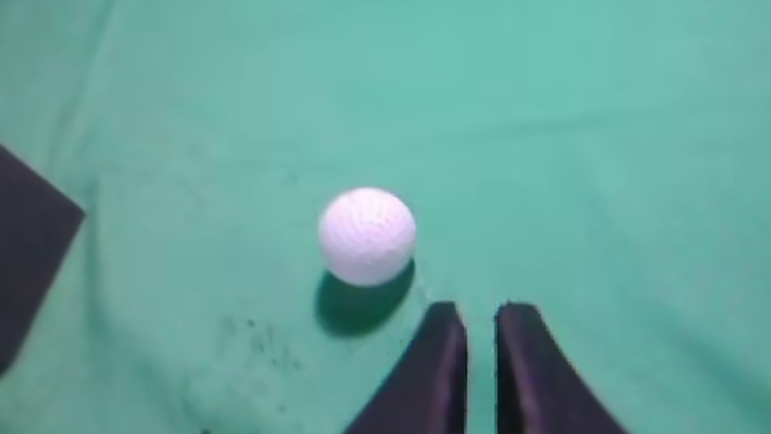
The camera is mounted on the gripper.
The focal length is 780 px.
Query: Exercise: find the lateral displacement from the fingertips to the ball at pixel (367,234).
(A) 0.038 meters to the left
(B) 0.038 meters to the right
Result: A
Query: What's the distance between the gripper's fingertips and the cube at pixel (5,241)?
(A) 0.162 meters
(B) 0.048 meters
(C) 0.088 meters
(D) 0.296 meters
Result: D
Query: how far do the fingers have to go forward to get to the ball at pixel (367,234)
(A) 0.333 meters
(B) 0.158 meters
(C) 0.075 meters
Result: B
